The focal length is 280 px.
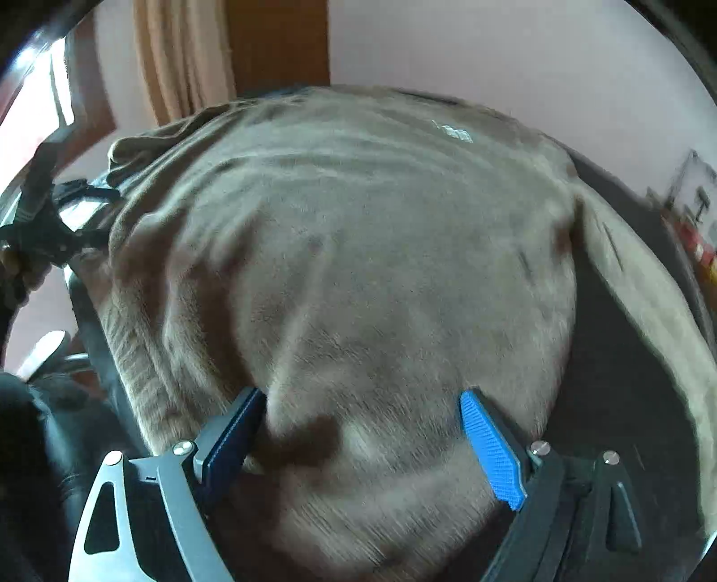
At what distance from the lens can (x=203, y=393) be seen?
92 millimetres

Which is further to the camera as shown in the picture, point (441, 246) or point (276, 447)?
point (441, 246)

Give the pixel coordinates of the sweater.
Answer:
[359,246]

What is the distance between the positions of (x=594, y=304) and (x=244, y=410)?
0.22 meters

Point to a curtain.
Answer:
(179,58)

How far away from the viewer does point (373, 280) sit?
0.13 metres

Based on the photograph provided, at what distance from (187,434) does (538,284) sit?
0.18 metres

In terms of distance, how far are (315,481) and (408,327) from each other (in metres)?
0.07

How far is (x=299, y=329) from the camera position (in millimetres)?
112

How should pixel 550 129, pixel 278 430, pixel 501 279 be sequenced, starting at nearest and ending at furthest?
pixel 278 430 → pixel 501 279 → pixel 550 129

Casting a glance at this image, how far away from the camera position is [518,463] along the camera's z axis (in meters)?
0.06

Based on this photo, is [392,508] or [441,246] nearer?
[392,508]

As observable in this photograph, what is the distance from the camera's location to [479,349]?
11.5 centimetres

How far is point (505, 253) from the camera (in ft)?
0.46

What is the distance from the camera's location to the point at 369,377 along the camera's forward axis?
0.339ft

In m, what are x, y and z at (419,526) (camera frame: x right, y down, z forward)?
(0.018, 0.074, 0.070)

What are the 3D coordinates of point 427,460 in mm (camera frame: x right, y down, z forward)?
(23, 57, 89)

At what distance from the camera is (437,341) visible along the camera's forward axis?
116mm
